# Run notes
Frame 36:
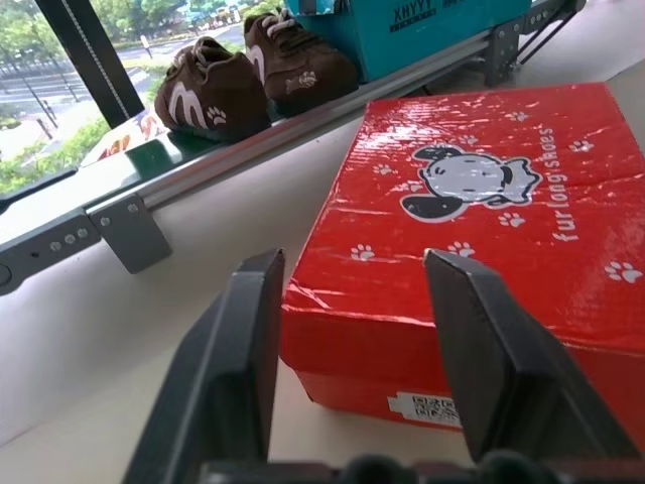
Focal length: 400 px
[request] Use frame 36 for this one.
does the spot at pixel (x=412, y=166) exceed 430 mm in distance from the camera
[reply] nope
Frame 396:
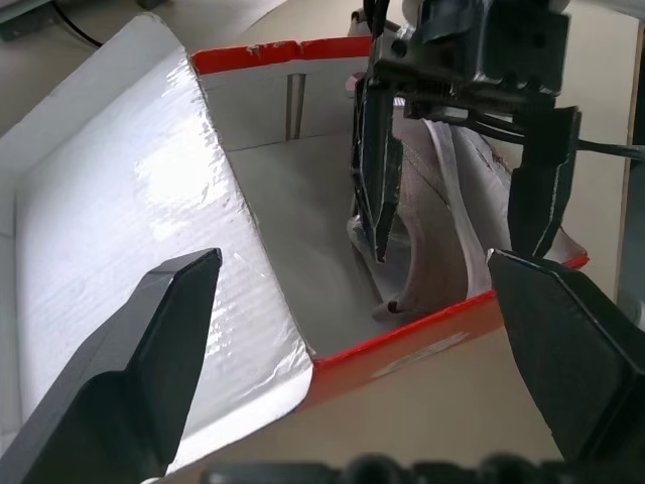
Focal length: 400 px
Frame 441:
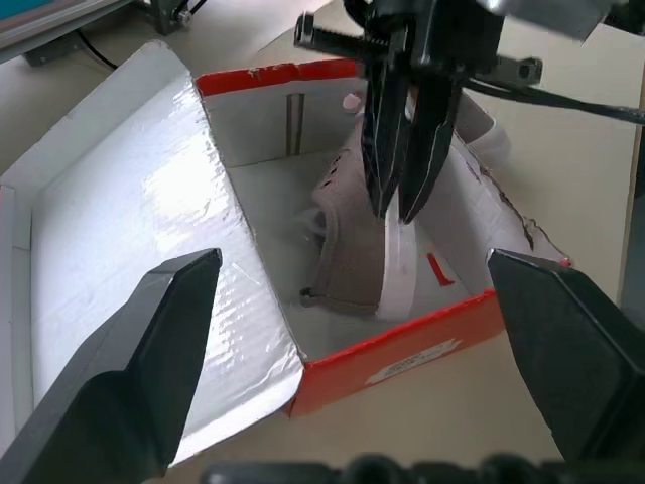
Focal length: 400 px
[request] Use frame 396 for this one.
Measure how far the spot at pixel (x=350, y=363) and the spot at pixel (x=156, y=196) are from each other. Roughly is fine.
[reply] 118 mm
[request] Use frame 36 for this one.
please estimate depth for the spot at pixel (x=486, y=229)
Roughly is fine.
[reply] 169 mm
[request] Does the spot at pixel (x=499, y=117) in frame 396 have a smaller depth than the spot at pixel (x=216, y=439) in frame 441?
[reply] nope
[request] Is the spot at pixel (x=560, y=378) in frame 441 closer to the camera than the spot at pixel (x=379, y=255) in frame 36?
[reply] yep
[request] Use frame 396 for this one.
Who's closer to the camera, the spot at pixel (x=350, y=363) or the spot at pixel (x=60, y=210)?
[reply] the spot at pixel (x=350, y=363)
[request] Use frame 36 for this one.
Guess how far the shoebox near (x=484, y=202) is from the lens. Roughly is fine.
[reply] 183 mm
